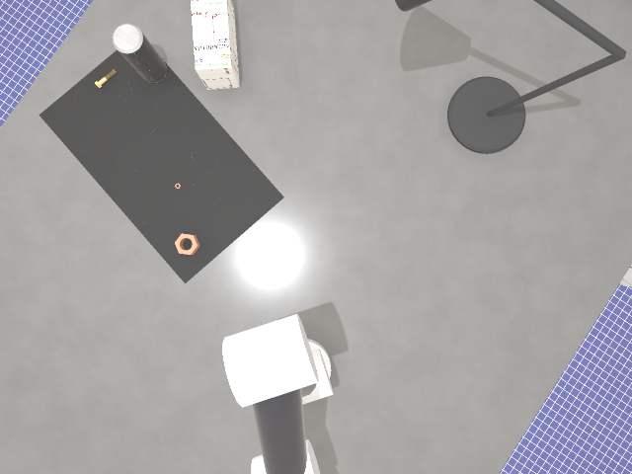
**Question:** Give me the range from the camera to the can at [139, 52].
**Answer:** around 75.9 centimetres

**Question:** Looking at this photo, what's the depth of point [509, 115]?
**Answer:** around 86.5 centimetres

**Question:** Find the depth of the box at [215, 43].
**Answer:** around 78.8 centimetres

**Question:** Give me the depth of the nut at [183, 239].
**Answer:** around 85.0 centimetres

